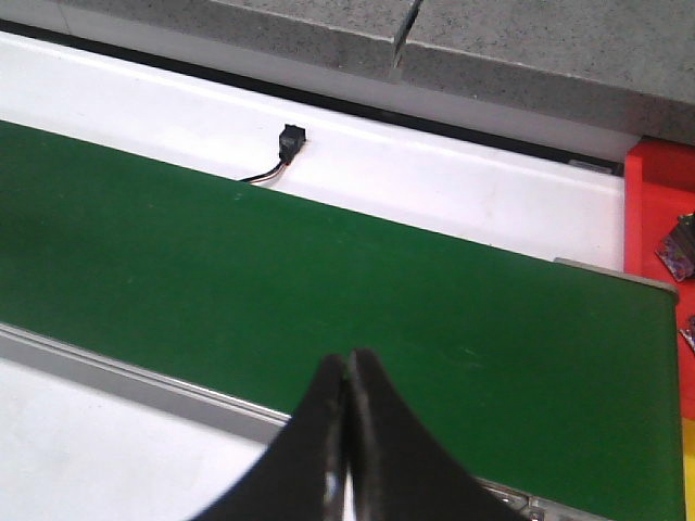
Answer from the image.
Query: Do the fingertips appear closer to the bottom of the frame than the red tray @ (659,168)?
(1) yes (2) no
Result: 1
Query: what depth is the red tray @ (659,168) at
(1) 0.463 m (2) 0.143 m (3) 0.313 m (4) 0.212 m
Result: 1
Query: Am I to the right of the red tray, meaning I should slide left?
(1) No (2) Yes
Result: 1
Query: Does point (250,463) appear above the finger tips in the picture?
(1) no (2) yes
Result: 1
